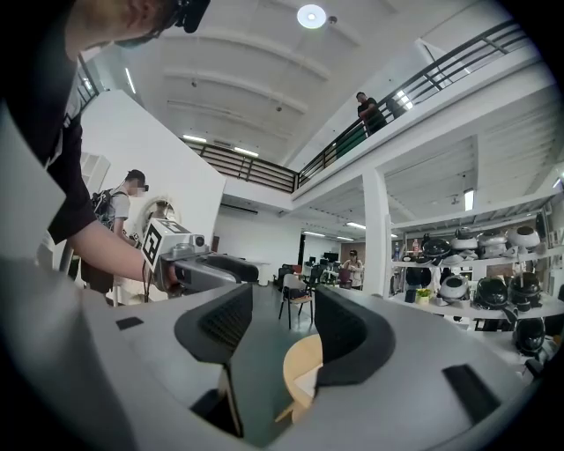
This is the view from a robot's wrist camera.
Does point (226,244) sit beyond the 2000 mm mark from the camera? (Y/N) Y.
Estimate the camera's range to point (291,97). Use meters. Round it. 3.46 m.
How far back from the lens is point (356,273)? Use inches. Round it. 112 in.
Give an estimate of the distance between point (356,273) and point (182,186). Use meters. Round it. 3.72 m.
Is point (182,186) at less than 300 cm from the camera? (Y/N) Y.
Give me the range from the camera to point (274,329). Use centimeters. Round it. 169 cm.
